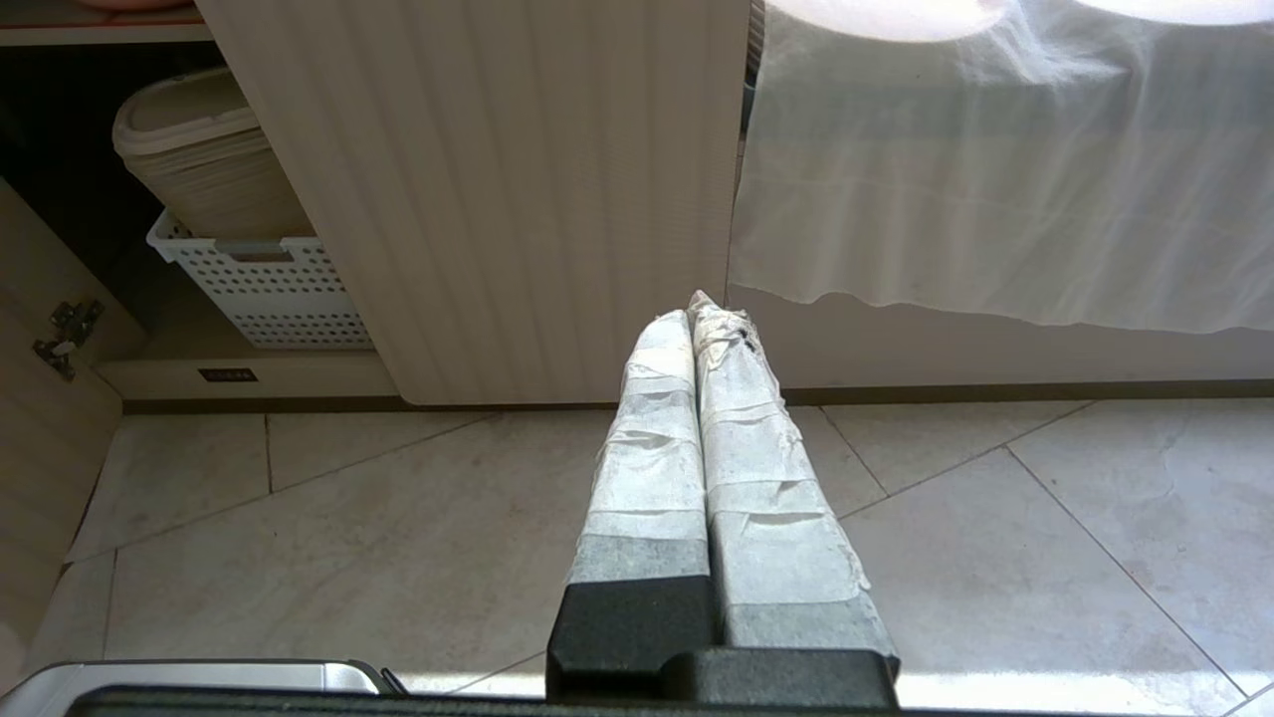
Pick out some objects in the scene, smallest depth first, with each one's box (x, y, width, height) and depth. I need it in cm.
- sheer white curtain: [730, 0, 544, 333]; 57.5 cm
- beige cabinet: [0, 0, 749, 650]; 60.2 cm
- beige plastic container: [113, 68, 201, 171]; 66.9 cm
- white plastic basket: [147, 210, 225, 141]; 80.5 cm

